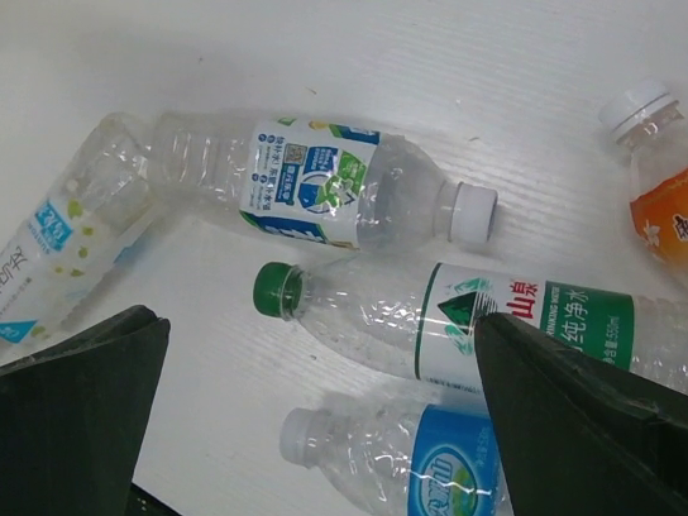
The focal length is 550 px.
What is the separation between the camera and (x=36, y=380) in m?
0.09

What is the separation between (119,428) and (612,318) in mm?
206

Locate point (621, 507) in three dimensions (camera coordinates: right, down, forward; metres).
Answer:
(0.040, 0.036, 0.079)

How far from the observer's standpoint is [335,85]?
0.34m

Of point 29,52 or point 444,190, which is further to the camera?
point 29,52

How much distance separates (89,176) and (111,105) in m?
0.10

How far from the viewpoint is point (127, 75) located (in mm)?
397

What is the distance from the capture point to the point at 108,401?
0.11 metres

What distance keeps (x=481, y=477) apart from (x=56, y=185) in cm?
30.4

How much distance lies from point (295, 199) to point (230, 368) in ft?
0.47

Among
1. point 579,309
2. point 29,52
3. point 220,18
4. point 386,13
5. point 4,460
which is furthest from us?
point 29,52

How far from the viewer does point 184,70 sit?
0.38 metres

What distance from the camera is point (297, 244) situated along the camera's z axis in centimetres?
35.0

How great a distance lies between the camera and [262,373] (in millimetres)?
357

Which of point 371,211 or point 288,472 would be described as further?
point 288,472

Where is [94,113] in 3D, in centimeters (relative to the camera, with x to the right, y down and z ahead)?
(-19.0, -11.0, 40.6)

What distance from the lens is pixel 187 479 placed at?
0.37m

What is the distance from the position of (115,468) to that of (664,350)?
0.22 metres

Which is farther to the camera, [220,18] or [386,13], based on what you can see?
[220,18]

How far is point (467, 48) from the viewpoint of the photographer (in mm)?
318

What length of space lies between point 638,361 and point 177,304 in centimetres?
28.1

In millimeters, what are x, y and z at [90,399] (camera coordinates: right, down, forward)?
(-48, 27, 101)

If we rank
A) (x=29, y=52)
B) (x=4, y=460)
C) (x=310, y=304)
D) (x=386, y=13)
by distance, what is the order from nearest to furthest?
(x=4, y=460)
(x=310, y=304)
(x=386, y=13)
(x=29, y=52)
